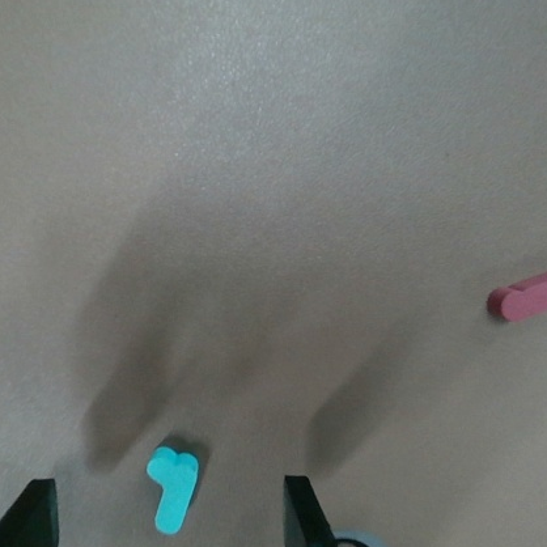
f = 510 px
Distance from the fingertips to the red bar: 5.1 inches.
